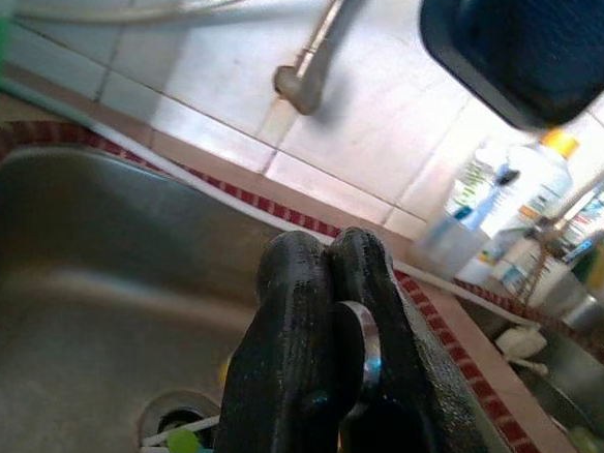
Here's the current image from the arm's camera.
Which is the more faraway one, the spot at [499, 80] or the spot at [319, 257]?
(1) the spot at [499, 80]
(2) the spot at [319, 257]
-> 1
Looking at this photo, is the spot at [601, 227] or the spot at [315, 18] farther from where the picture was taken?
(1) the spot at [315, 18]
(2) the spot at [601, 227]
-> 2
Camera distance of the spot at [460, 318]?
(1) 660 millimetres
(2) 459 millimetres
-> 2
